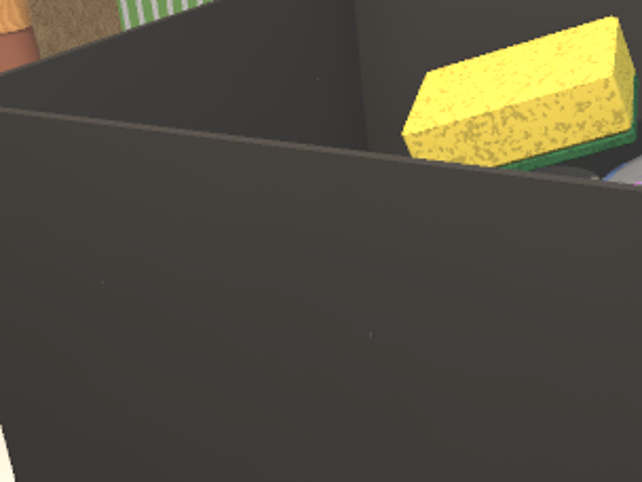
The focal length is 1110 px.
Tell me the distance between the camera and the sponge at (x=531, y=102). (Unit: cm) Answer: 48.6
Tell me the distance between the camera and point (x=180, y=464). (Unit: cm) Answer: 44.0
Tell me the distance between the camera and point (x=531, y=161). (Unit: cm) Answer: 50.2
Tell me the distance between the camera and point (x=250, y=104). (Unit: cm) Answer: 59.5
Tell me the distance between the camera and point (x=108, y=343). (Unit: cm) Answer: 43.3
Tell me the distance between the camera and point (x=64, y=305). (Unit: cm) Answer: 43.8
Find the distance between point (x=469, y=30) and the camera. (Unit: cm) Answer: 62.9
